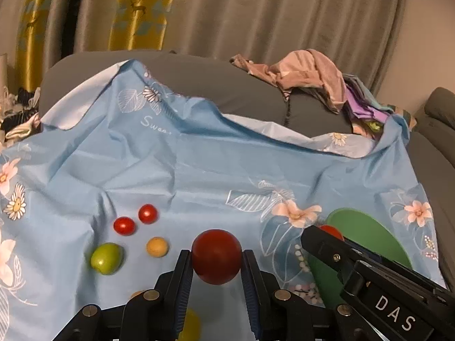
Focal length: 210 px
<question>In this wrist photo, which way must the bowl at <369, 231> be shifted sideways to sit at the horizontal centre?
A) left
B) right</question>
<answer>A)</answer>
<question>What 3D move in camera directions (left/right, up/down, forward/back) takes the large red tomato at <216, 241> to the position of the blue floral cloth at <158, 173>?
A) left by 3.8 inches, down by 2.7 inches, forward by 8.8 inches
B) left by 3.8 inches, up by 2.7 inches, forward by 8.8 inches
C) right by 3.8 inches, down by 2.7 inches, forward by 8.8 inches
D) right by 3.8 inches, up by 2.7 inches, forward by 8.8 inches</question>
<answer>B)</answer>
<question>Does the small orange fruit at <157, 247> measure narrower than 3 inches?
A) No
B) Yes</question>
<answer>B)</answer>
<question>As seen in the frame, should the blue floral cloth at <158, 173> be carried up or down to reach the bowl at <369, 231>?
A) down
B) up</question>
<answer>A)</answer>
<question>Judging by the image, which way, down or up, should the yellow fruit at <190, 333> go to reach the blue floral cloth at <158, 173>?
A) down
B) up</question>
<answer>B)</answer>
